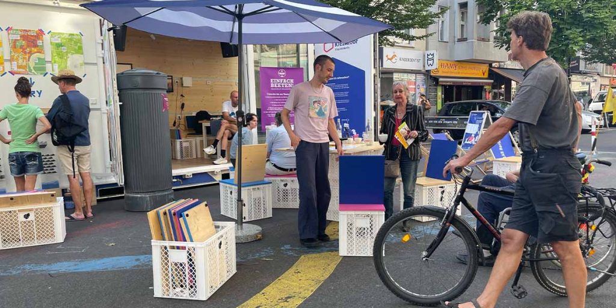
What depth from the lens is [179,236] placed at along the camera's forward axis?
3326 mm

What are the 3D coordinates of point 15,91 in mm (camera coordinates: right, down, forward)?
(-3558, -764, 5594)

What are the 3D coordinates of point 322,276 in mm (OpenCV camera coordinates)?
(122, 1013, 3809)

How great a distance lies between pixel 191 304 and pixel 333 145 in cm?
309

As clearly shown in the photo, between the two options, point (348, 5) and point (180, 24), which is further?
point (348, 5)

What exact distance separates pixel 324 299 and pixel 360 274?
57cm

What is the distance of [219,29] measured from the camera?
545 cm

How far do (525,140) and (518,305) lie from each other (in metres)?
1.24

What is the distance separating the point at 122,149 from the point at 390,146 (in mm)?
3743

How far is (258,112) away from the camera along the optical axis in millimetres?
8430

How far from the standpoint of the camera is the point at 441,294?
3.17 m

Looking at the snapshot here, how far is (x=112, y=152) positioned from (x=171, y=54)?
5.74m

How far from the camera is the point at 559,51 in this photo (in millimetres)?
17703

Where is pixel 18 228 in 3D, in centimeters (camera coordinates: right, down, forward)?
(-299, 77, 475)

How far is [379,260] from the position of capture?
3.21m

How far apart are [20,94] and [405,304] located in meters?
4.93

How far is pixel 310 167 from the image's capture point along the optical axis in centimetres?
447

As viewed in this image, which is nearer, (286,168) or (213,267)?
(213,267)

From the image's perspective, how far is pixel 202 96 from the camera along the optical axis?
39.3 feet

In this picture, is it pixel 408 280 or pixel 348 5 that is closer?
pixel 408 280

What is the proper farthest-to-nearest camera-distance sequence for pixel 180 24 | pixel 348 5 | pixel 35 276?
pixel 348 5 → pixel 180 24 → pixel 35 276

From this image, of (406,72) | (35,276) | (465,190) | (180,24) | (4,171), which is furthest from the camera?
(406,72)

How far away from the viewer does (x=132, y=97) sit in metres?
6.27
